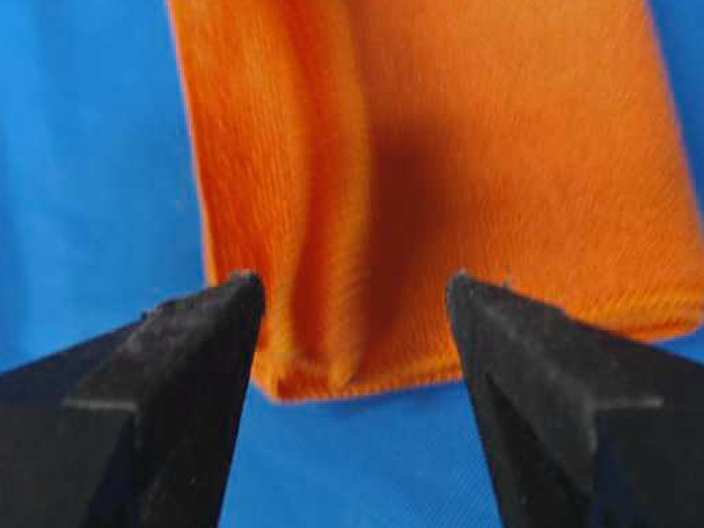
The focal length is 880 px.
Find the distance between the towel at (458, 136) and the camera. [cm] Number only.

26.4

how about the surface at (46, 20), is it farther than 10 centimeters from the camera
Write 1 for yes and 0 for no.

1

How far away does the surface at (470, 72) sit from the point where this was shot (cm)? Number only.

26.8

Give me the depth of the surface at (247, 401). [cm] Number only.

25.9

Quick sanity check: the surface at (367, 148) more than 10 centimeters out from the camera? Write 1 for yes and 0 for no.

1

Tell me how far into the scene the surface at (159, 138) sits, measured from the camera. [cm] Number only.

27.8

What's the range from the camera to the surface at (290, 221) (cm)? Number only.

25.4

